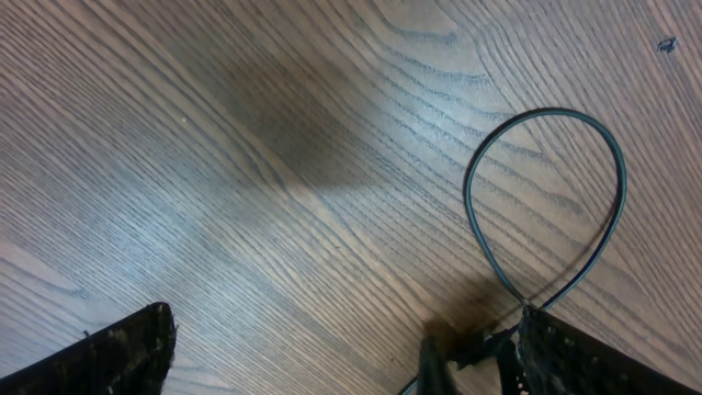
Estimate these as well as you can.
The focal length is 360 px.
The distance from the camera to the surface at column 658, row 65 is 212 millimetres.
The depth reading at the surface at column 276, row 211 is 229 millimetres.
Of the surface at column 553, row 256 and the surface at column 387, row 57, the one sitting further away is the surface at column 553, row 256.
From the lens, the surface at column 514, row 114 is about 217 millimetres away.
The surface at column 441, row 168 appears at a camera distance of 226 millimetres.
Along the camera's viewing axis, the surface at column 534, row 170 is 230 millimetres out.
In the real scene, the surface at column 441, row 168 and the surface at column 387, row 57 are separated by 75 millimetres, point to point.
